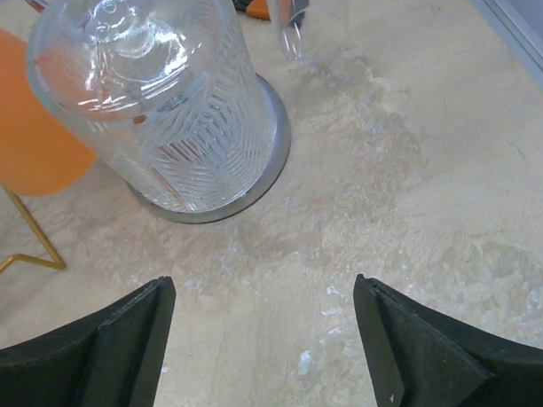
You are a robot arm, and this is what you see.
### Find the depth of the point at (249,84).
A: 2.502 meters
B: 0.522 meters
C: 1.143 meters
D: 0.239 meters
D

### Please report the distance between the lens and the point at (281,207).
A: 0.299 meters
B: 0.195 meters
A

### What distance separates the point at (407,58) from the camera?
A: 0.223 meters
B: 0.330 meters
B

### Which is closer to where the photo was taken from, the point at (150,178) or the point at (302,160)?
A: the point at (302,160)
B: the point at (150,178)
B

